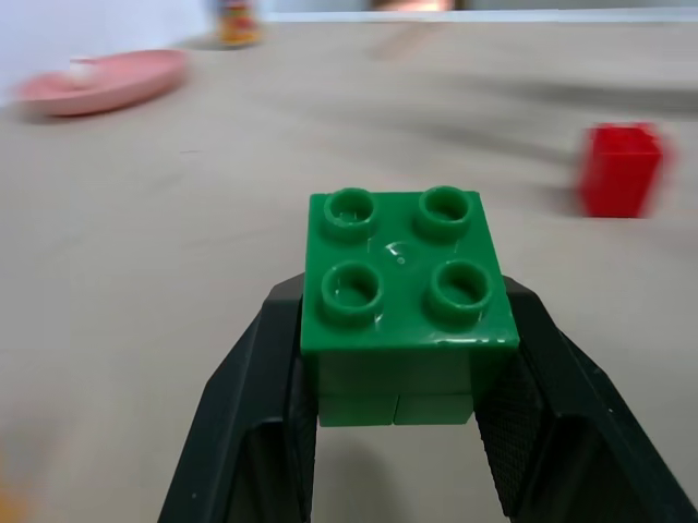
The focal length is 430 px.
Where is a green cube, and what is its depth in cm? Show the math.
Position in the image: (408, 313)
Endpoints: (304, 291), (506, 297)
Size in the image = √((506 − 304)² + (297 − 291)²) = 202 px
True size ≈ 3.3 cm
Distance from the camera = focal length × true size / size in the image = 430 × 3.3 / 202 = 7.0 cm
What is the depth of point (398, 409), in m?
0.082
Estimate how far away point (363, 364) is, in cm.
6.8
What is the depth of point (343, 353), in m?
0.065
